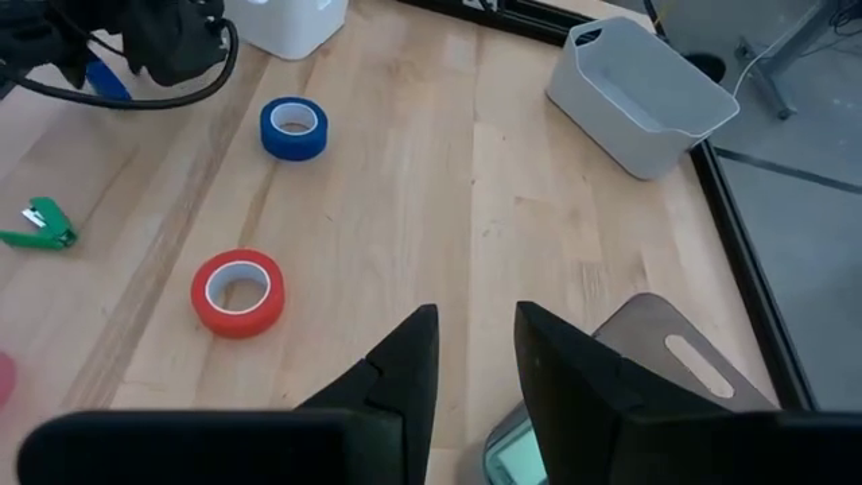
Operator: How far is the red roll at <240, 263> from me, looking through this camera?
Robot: Looking through the camera, the red roll at <240, 263> is about 31.8 centimetres away.
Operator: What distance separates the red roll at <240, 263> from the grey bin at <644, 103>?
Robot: The real-world distance between the red roll at <240, 263> and the grey bin at <644, 103> is approximately 54.5 centimetres.
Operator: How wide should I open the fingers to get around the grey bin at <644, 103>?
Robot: Width-wise, the grey bin at <644, 103> comes in at 19.4 centimetres.
